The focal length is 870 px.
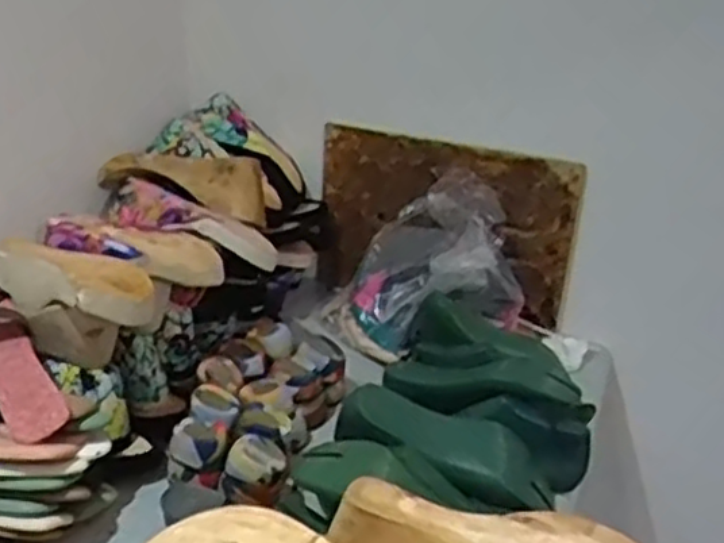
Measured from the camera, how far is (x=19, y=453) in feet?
2.639

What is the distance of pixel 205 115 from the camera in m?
1.325

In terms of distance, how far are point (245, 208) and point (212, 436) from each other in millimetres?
345

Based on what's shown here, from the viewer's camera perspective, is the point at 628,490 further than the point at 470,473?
Yes

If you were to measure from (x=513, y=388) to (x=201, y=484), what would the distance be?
348 millimetres

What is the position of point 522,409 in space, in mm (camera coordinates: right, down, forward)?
(172, 149, 942)

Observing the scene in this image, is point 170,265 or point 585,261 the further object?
point 585,261

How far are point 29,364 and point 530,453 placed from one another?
0.529 metres

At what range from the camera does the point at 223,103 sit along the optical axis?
4.331ft

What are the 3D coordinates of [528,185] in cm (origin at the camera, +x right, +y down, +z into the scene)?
(22.9, -11.8, 120.9)

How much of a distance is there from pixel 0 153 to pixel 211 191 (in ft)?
1.001

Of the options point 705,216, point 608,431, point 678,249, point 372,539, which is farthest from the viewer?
point 608,431

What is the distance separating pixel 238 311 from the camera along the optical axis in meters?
1.231

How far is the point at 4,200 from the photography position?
119.0cm

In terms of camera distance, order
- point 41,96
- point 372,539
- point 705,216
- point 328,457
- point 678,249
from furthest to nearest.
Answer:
point 41,96 → point 678,249 → point 705,216 → point 328,457 → point 372,539

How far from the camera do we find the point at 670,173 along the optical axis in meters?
0.900

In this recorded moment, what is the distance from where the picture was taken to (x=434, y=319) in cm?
110.1

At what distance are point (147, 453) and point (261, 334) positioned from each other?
0.234 m

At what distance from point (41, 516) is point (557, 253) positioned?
0.751 m

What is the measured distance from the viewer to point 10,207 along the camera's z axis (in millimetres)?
1192

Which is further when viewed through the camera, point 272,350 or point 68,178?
point 68,178

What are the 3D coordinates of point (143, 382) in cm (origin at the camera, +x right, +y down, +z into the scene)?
(-25.8, 13.2, 102.2)

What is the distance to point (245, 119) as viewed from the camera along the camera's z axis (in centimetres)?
132.1
